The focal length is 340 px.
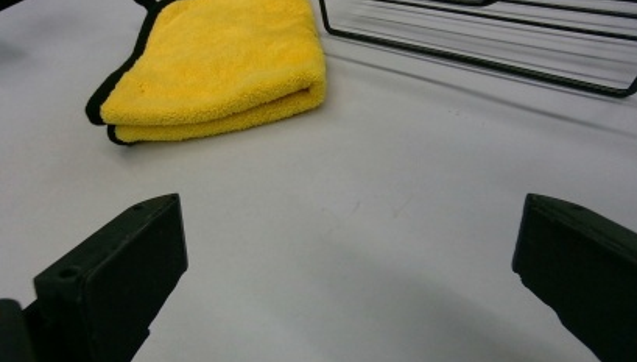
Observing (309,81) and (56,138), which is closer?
(309,81)

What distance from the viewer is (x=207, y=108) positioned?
0.674 ft

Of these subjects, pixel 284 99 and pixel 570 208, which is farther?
pixel 284 99

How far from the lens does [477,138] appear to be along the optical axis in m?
0.176

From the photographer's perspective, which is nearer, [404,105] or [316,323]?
[316,323]

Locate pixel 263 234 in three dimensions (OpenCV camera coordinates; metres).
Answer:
(-0.026, 0.026, 0.164)

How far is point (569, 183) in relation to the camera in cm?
15.0

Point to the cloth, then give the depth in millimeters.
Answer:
(228, 58), 240 millimeters

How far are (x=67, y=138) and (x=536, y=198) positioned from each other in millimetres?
293

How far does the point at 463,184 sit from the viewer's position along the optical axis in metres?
0.160

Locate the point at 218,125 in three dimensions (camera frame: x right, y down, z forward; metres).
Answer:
(-0.062, -0.034, 0.211)

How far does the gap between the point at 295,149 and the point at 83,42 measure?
0.311 meters

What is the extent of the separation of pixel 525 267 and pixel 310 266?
0.086 metres

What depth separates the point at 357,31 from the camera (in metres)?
0.263

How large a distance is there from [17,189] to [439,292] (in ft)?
0.867

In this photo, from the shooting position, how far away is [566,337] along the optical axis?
0.378 feet

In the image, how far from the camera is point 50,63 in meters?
0.336

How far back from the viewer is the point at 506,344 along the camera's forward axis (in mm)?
117
